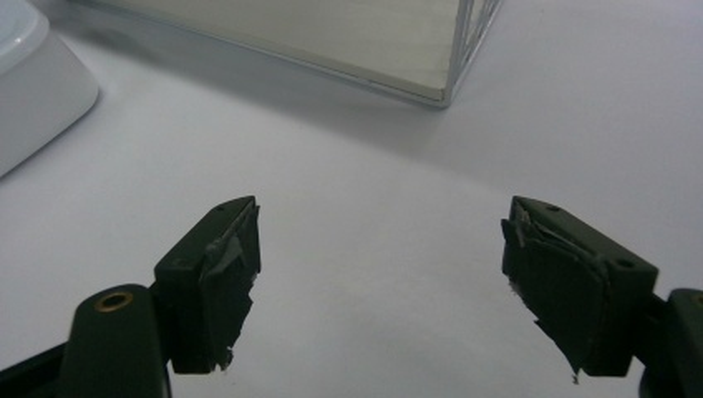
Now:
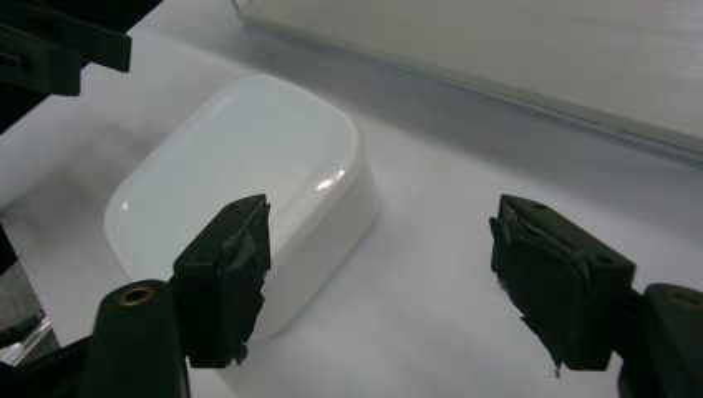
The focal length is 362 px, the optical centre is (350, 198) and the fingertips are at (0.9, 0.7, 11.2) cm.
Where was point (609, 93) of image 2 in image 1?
[362, 52]
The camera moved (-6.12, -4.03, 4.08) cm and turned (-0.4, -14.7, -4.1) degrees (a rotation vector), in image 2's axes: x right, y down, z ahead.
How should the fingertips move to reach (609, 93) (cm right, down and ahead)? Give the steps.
Match in image 1: (362, 52)
Lens distortion: small
With the camera's turn undone = (362, 52) rotated by (0.4, 14.7, 4.1) degrees = (469, 47)
Disparity in x = 469 - 609 = -140 px
Pixels from centre = 469 - 350 = 119 px
Depth = (focal length · move right - pixels from centre · move ahead) / disparity = (362 · (-6.12) - 119 · 4.08) / (-140) = (-2215.44 - 485.52) / (-140) = -2700.96 / (-140) = 19.3 cm
Right of the camera = (x - centre x) · depth / focal length = (609 - 350) · 19.3 / 362 = 13.8 cm
Down from the camera = (y - centre y) · depth / focal length = (93 - 198) · 19.3 / 362 = -5.6 cm
From the fingertips = (right, down, depth) - fingertips = (13.8, -5.6, 19.3) - (0.9, 0.7, 11.2) = (12.9, -6.3, 8.1) cm
Between the fingers? no
